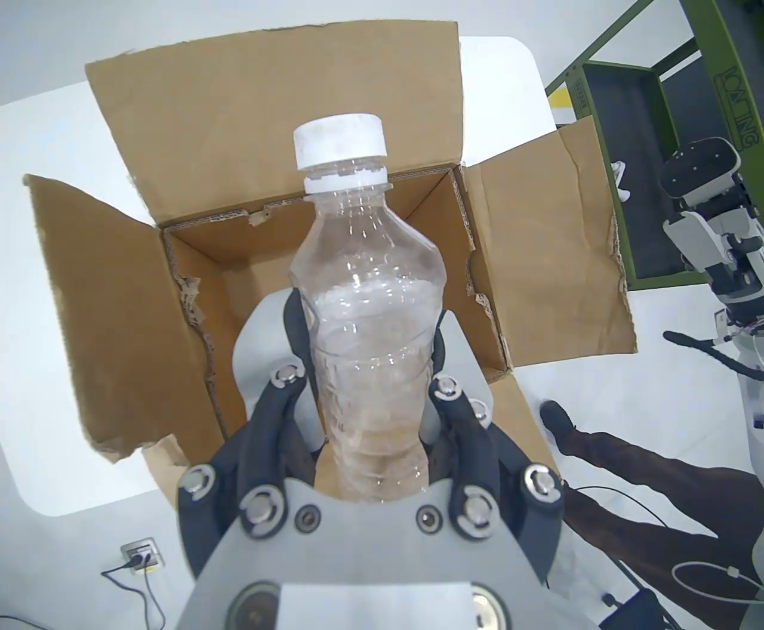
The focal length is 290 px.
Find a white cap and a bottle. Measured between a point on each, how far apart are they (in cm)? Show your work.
White cap: at (343, 136), depth ≈ 9.5 cm
Bottle: at (370, 278), depth ≈ 10.6 cm
Difference across the image ≈ 4.8 cm
Depth difference = 10.6 − 9.5 = 1.1 cm
Straight-line distance = √(difference across the image² + depth difference²) = √(4.8² + 1.1²) = 4.9 cm
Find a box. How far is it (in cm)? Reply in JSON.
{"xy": [155, 307], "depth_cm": 21.4}
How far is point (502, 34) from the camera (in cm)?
122.4
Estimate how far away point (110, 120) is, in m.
0.199
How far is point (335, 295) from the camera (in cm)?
10.8
